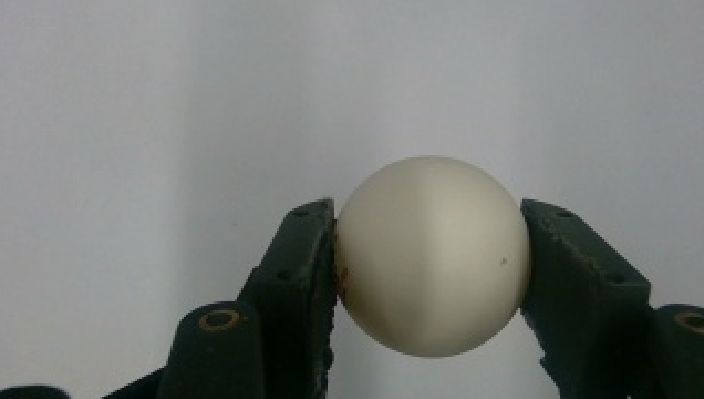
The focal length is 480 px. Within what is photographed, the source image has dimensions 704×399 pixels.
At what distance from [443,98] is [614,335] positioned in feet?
0.676

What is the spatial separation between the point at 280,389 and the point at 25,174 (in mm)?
301

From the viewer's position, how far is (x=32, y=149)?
1.008 feet

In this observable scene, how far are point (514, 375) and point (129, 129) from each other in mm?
257

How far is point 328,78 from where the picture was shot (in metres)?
0.270

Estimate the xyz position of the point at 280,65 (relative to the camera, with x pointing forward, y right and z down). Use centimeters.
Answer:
(27.7, -4.0, -7.6)

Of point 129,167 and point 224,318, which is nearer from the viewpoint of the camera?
point 224,318

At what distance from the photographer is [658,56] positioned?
0.233m

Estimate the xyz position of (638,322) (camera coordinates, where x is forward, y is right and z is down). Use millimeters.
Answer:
(62, 39, 17)

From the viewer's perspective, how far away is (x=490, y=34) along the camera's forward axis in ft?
0.828

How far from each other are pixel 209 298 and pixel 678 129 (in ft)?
0.864

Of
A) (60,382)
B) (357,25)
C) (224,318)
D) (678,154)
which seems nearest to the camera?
(224,318)

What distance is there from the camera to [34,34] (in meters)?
0.313

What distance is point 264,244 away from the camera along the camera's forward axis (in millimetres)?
270

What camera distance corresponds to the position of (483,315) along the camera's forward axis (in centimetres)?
7.5

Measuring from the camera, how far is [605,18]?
240 mm

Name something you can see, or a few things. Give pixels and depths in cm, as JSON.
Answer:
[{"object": "white ball", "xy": [430, 253], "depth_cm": 7.4}]

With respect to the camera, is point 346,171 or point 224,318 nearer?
point 224,318
